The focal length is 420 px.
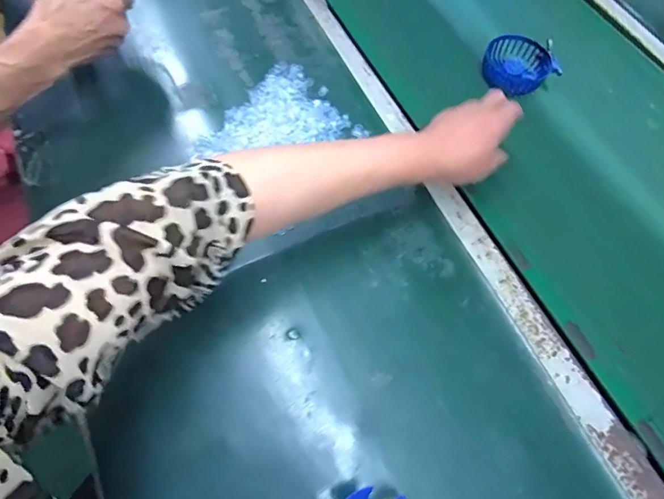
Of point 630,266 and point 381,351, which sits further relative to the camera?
point 630,266

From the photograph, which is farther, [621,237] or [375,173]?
[621,237]

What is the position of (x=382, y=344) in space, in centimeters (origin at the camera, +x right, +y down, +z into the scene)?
(5.0, 9.4, 41.9)

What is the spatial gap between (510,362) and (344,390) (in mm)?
158

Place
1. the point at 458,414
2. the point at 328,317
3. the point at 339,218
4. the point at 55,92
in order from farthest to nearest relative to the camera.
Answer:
the point at 55,92, the point at 339,218, the point at 328,317, the point at 458,414

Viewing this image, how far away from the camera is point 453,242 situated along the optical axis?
45.7 centimetres

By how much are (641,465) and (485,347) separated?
0.16m

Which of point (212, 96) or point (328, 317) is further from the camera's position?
point (212, 96)

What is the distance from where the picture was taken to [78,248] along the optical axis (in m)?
0.24

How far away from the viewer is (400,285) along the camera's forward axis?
0.44 meters

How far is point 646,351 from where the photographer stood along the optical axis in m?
0.44

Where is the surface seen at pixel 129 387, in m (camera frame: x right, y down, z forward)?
(-0.179, 0.122, 0.374)

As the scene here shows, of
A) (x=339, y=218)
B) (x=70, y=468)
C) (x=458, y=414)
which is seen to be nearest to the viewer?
(x=70, y=468)

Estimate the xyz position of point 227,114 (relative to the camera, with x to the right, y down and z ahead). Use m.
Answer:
(-0.126, -0.163, 0.511)

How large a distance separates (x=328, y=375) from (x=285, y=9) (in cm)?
51.3

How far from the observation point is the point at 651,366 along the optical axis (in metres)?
0.43

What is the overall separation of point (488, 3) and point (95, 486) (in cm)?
85.3

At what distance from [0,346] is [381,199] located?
36.7 cm

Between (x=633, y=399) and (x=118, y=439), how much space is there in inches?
18.68

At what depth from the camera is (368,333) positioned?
42.2cm

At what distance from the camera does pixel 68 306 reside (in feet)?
0.72

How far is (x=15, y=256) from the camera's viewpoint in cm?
24.3

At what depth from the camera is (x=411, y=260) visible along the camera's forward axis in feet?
1.48
